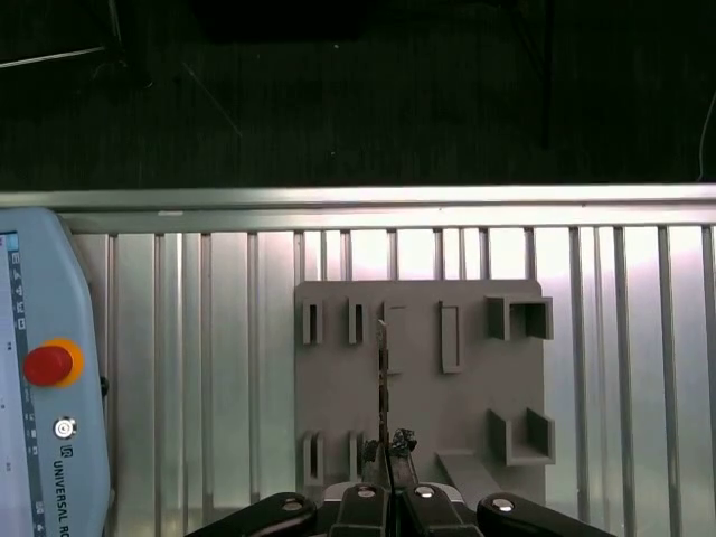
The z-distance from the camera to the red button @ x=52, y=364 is 31.7 cm.
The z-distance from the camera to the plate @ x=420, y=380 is 36.9 cm.
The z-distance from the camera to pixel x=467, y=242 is 38.2 cm.
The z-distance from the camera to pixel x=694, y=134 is 122.6 cm.
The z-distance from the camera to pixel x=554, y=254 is 38.3 cm.
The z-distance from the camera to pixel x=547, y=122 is 119.5 cm.
